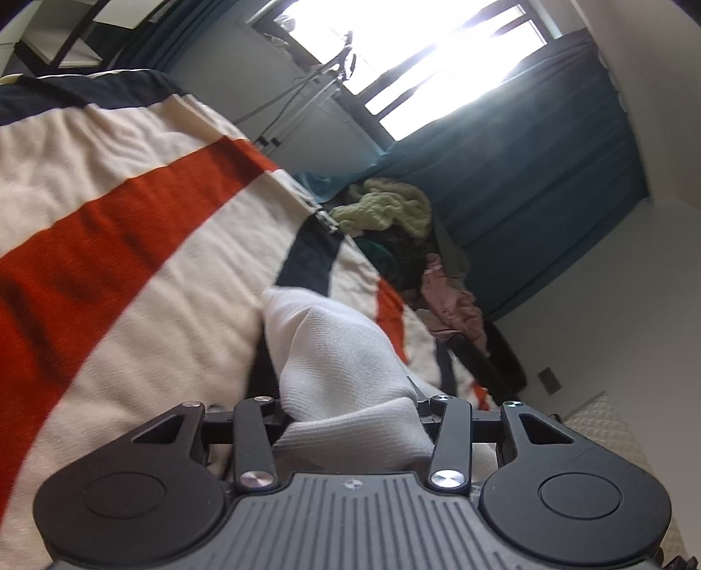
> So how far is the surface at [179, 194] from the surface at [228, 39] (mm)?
1547 millimetres
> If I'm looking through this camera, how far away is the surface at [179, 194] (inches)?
Around 12.5 inches.
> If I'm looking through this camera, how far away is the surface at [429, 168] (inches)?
Around 62.6 inches.
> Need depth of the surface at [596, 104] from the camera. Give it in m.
About 1.342 metres from the camera.
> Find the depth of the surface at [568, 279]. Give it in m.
1.977 metres, roughly.
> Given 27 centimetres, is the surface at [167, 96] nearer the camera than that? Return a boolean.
false
